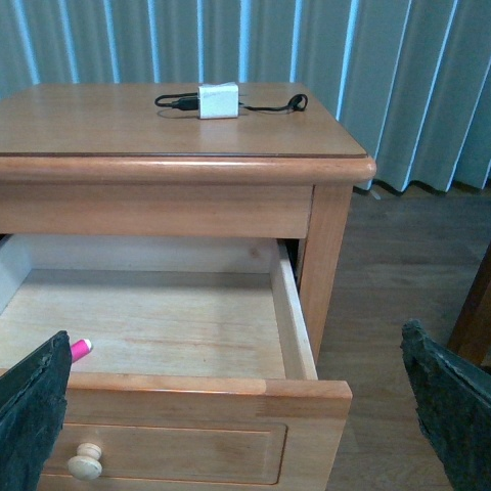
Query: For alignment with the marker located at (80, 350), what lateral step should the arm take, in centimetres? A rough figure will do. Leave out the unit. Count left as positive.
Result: 13
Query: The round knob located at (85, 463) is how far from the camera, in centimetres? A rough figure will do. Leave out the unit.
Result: 28
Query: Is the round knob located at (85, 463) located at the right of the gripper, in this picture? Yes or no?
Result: no
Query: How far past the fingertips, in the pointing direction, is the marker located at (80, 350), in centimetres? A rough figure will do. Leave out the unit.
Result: 24
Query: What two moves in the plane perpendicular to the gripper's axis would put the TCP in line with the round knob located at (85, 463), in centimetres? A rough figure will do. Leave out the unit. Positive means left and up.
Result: 9, -20
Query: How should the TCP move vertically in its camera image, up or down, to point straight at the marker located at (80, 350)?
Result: down
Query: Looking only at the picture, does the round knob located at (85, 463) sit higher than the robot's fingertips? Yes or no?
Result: no
